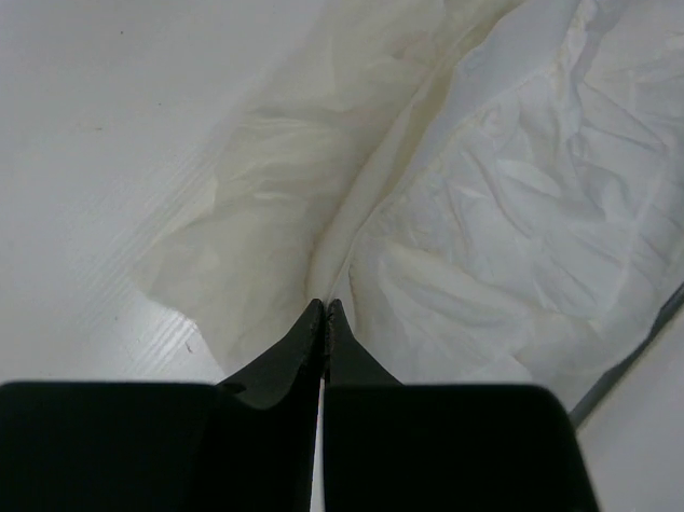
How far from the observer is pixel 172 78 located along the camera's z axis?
28.1 centimetres

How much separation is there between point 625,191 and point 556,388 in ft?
0.540

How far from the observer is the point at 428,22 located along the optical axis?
11.61 inches

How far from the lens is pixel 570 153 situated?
315 mm

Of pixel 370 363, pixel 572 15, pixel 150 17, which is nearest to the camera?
pixel 370 363

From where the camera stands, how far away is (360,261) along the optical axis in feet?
1.005

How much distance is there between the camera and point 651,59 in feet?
1.053

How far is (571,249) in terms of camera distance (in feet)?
1.067

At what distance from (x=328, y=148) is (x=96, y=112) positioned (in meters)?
0.155

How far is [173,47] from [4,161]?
133 millimetres

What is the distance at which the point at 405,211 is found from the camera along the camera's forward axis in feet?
1.009

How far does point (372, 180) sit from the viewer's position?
305 millimetres

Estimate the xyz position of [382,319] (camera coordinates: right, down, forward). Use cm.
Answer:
(3.0, 4.7, 31.3)

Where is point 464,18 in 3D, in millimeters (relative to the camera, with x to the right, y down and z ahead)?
(86, -167, 297)

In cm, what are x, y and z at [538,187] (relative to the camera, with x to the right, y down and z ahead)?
(14.7, -5.1, 31.5)

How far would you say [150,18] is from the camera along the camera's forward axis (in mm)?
276

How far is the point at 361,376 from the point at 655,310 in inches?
14.16

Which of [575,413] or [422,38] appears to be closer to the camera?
[422,38]

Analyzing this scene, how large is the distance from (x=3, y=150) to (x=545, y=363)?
415 millimetres

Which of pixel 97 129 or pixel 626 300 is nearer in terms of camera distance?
pixel 97 129

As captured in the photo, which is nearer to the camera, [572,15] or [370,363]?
[370,363]

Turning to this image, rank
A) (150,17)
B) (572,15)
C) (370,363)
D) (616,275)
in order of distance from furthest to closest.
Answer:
(616,275)
(572,15)
(150,17)
(370,363)

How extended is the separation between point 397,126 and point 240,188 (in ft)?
0.393
